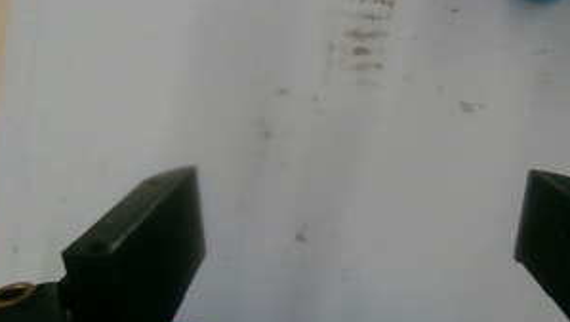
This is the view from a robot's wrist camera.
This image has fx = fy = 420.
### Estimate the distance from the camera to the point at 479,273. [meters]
Depth: 0.269 meters.

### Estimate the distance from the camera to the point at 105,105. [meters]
Depth: 0.316 meters.

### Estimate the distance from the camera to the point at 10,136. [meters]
Depth: 0.331 meters.

